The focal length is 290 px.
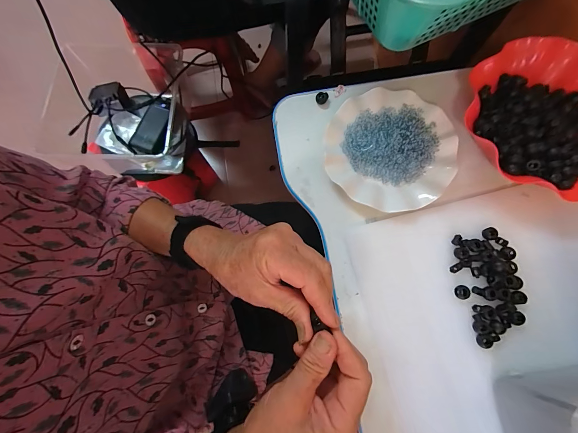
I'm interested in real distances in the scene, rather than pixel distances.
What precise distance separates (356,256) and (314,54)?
1118 mm

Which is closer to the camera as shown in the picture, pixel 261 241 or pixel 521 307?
pixel 261 241

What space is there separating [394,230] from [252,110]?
0.837m

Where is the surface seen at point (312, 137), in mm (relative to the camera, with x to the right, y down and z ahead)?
(36, -120, 433)

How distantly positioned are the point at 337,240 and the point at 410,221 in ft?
0.340

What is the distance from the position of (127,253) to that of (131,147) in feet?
1.783

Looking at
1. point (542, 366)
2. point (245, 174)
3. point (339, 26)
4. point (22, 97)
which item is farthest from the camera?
point (22, 97)

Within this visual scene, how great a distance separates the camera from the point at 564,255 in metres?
0.382

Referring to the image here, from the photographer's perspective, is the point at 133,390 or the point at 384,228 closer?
the point at 133,390

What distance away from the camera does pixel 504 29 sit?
52.0 cm

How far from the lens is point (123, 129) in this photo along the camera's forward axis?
30.68 inches

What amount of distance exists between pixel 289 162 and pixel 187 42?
23.49 inches

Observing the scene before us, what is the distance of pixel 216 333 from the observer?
0.400m

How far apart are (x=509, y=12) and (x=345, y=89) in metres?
0.335

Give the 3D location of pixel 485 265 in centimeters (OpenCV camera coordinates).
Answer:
(25.5, 6.4, 37.2)

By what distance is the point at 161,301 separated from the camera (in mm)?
349

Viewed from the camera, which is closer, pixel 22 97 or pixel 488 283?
pixel 488 283

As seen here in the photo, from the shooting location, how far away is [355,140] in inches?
16.38

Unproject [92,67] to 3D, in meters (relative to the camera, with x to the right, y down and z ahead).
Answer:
(-0.519, -0.392, 0.755)

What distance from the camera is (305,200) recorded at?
41.2cm

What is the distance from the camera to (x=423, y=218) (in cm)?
39.5

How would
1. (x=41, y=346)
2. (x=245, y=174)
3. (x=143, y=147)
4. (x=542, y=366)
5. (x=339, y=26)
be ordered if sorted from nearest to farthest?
(x=41, y=346), (x=542, y=366), (x=339, y=26), (x=143, y=147), (x=245, y=174)

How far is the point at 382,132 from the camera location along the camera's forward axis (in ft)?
1.370
